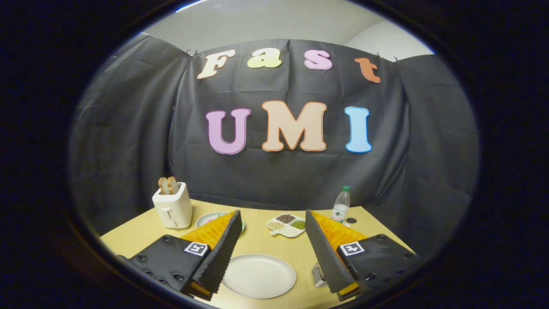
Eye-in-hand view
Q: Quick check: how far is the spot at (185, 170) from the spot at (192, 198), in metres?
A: Around 0.235 metres.
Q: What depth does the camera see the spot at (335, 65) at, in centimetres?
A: Depth: 68.1 centimetres.
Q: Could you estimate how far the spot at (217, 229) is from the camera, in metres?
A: About 0.092 metres from the camera.
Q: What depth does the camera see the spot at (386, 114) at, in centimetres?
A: That's 71.1 centimetres.
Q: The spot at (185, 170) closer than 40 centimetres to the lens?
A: no
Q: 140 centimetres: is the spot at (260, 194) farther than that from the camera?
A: no
